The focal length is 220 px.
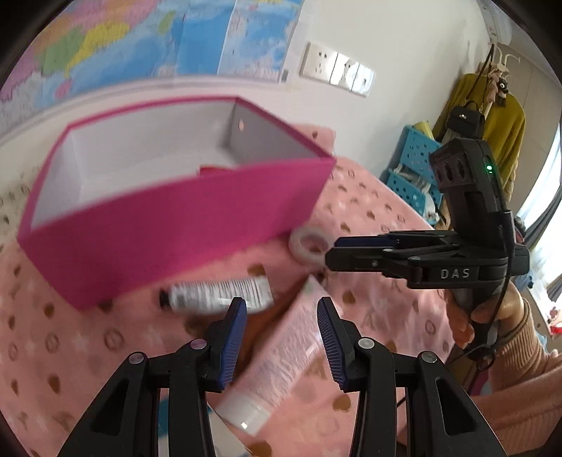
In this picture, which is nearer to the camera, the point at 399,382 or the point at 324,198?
the point at 399,382

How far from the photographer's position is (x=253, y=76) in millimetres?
309

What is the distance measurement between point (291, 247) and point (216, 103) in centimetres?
27.0

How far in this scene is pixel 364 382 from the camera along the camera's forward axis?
6.2cm

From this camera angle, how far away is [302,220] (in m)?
0.261

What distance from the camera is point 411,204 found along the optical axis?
0.771m

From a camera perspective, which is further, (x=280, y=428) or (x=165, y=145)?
(x=165, y=145)

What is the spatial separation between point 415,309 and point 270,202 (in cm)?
21.8

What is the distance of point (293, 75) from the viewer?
1.125ft

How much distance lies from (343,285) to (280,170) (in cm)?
14.1

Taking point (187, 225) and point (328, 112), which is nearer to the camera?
point (187, 225)

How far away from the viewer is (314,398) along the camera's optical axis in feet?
0.472

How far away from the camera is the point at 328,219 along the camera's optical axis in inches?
11.99

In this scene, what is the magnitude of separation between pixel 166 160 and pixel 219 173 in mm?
243

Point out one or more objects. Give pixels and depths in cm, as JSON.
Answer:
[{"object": "pink box", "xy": [169, 218], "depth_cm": 13.8}, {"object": "tube", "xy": [281, 355], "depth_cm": 14.1}]

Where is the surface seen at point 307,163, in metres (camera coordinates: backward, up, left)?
(-0.184, 0.075, -0.023)

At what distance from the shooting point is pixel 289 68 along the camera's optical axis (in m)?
0.327

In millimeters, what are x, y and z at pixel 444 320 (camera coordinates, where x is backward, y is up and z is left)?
(-226, -102, -227)
